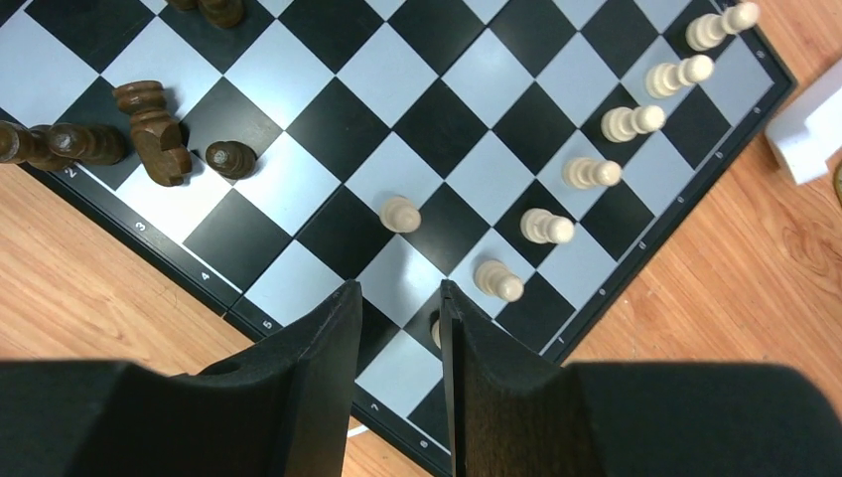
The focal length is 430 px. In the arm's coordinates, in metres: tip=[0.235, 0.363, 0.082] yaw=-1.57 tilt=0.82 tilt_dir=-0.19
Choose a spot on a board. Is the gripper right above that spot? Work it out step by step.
Board: pixel (431, 101)
Going straight down, the gripper lands at: (384, 272)
Offset right in the image ≈ 0.020 m
Offset up in the image ≈ 0.076 m
Image right, in the arm's axes = (cos(yaw), sin(yaw)) = (cos(-1.57), sin(-1.57)) = (0.001, -1.000)
Image up, in the arm's axes = (-sin(yaw), cos(yaw)) = (1.000, 0.001)
Move = offset right × image right + offset up × image up = 0.020 × (0.001, -1.000) + 0.076 × (1.000, 0.001) = (0.076, -0.020) m
Goal = tip + move = (0.235, 0.363) + (0.076, -0.020) = (0.311, 0.343) m
Distance to move = √(0.076² + (-0.020)²) = 0.079 m
Lined up (within 0.02 m)? 0.079 ≥ 0.02, so no
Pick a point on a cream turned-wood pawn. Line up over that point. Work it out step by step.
Cream turned-wood pawn: pixel (498, 282)
Going straight down, the gripper lands at: (384, 272)
Offset right in the image ≈ 0.045 m
Offset up in the image ≈ -0.002 m
Image right, in the arm's axes = (cos(yaw), sin(yaw)) = (cos(-1.57), sin(-1.57)) = (0.001, -1.000)
Image up, in the arm's axes = (-sin(yaw), cos(yaw)) = (1.000, 0.001)
Move = offset right × image right + offset up × image up = 0.045 × (0.001, -1.000) + (-0.002) × (1.000, 0.001) = (-0.002, -0.045) m
Goal = tip + move = (0.235, 0.363) + (-0.002, -0.045) = (0.233, 0.318) m
Distance to move = √((-0.002)² + (-0.045)²) = 0.045 m
Already lined up (within 0.02 m)? 0.045 ≥ 0.02, so no
